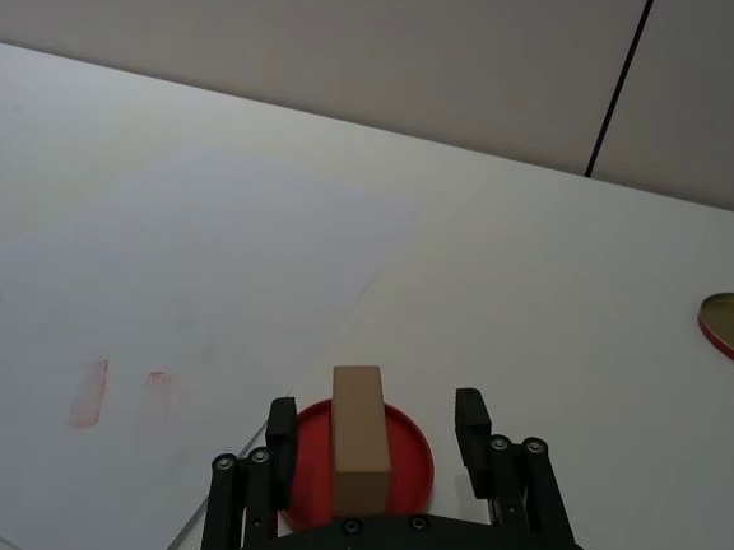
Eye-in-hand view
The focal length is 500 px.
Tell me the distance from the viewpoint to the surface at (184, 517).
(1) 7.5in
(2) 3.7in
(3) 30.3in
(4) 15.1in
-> (1) 7.5in
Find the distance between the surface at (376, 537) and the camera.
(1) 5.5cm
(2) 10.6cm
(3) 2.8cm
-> (2) 10.6cm
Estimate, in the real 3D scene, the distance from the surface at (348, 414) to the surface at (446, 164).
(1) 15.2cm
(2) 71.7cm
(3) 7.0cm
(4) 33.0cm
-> (4) 33.0cm
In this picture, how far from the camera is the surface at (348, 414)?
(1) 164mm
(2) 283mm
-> (1) 164mm
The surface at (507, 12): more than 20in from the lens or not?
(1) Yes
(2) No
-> (2) No
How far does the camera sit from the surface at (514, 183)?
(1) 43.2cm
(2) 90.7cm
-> (1) 43.2cm
